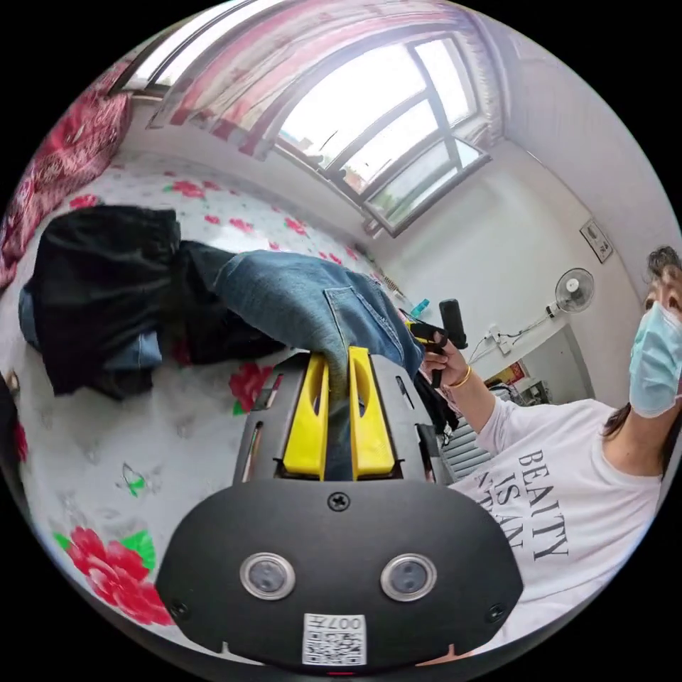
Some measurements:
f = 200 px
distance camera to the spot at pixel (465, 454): 171 cm
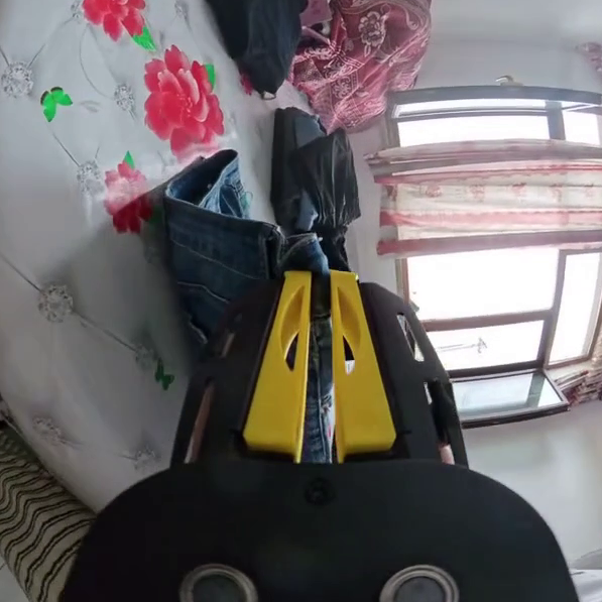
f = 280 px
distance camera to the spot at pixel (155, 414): 27 cm
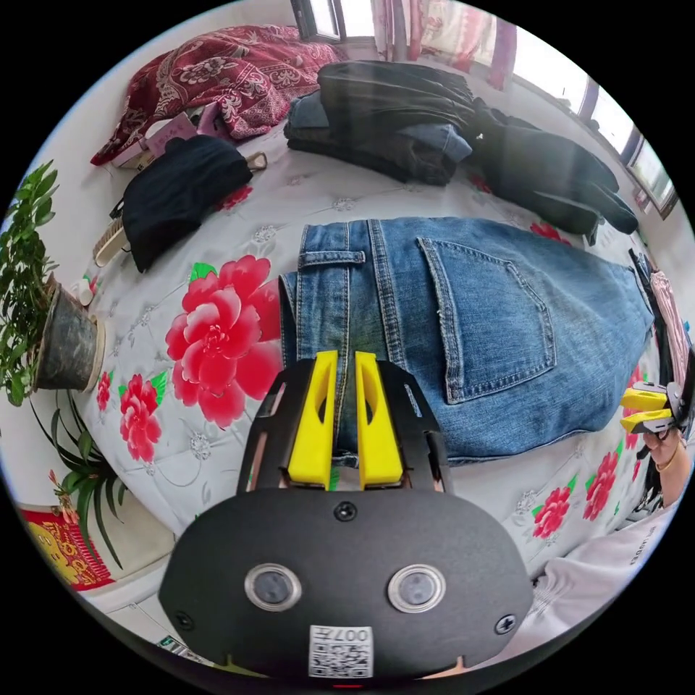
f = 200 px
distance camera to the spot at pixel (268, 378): 18 cm
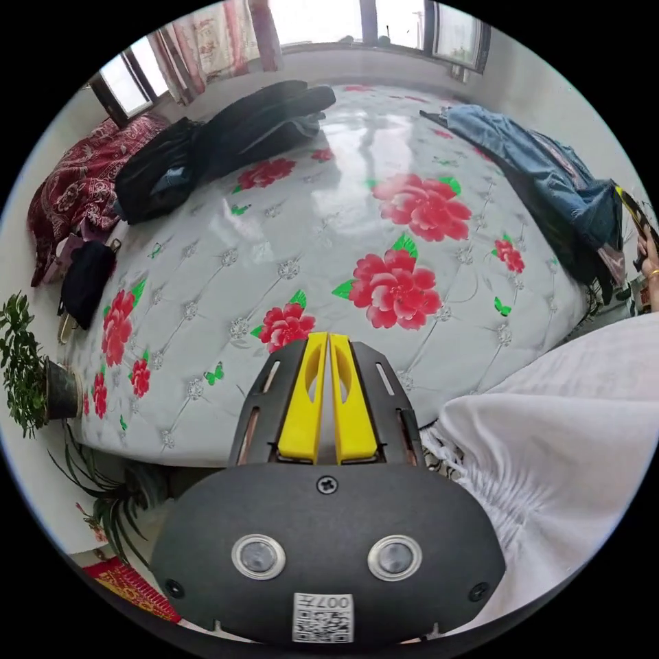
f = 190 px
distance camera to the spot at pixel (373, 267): 26 cm
